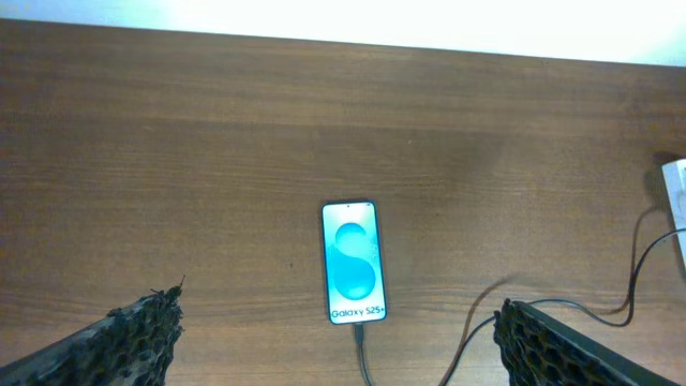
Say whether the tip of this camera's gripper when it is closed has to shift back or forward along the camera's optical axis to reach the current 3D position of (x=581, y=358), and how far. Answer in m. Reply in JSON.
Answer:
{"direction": "back", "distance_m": 0.029}

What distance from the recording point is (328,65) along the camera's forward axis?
54.9cm

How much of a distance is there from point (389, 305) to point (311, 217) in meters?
0.160

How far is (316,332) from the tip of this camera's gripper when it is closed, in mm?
384

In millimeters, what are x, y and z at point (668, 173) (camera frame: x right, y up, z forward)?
(534, 34, 567)

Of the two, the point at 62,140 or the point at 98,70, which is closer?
the point at 62,140

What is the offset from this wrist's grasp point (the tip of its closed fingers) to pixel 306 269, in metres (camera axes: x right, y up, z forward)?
(-0.050, -0.068, 0.372)

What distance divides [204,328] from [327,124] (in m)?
0.324

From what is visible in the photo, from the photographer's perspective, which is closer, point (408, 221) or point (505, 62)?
point (408, 221)

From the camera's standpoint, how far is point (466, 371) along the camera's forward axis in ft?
1.505

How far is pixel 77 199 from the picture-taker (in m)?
0.454

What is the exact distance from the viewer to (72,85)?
491 millimetres

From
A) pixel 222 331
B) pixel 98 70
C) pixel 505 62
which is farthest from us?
pixel 505 62

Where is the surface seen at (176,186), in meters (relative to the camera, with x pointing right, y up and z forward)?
(-0.229, 0.010, 0.474)

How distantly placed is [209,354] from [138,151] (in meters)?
0.288

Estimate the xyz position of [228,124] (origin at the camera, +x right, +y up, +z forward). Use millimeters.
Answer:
(-167, 100, 505)

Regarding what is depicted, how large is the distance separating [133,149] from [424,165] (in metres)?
0.418

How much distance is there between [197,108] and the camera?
0.506 meters

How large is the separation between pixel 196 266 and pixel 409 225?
295 mm

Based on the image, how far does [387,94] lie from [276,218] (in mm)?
259

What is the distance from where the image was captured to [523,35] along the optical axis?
55.7cm

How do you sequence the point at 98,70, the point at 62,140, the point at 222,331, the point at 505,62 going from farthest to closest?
the point at 505,62, the point at 98,70, the point at 62,140, the point at 222,331

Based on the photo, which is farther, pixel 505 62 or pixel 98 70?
pixel 505 62

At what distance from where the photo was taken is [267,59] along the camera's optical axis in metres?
0.539

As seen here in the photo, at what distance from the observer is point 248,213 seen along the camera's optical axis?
47.7 cm

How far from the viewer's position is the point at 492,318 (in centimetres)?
48.0

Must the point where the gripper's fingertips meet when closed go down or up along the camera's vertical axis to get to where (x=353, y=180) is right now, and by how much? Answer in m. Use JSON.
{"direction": "up", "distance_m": 0.052}
